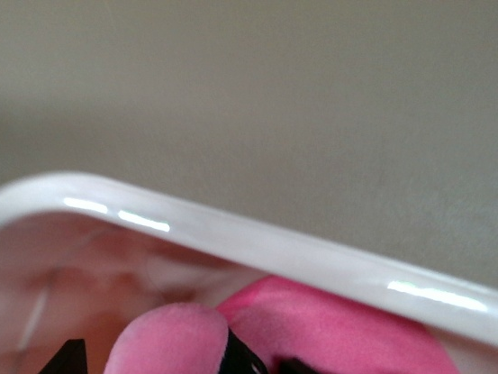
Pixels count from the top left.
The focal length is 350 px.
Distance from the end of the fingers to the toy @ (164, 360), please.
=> Roughly 1.8 in
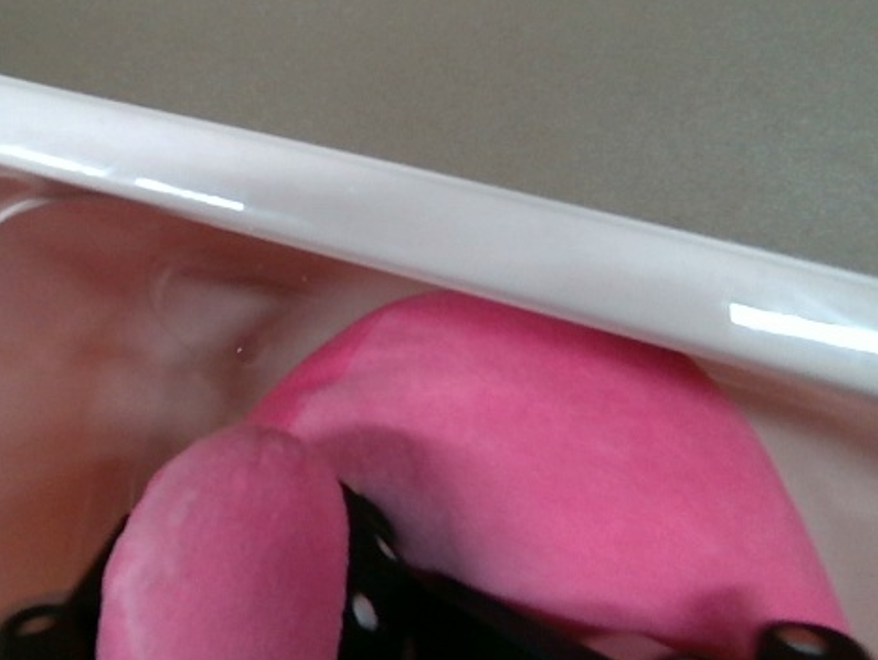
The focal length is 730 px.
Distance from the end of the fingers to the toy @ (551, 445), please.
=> Roughly 2.6 in
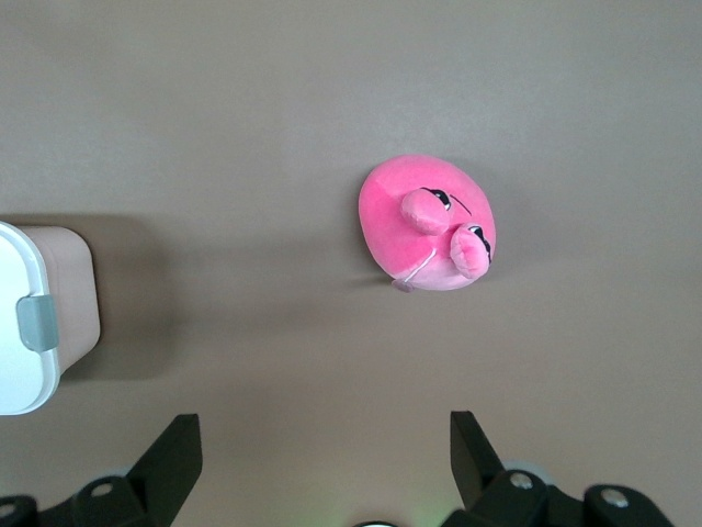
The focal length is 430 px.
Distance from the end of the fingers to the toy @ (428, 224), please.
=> Roughly 11.0 in
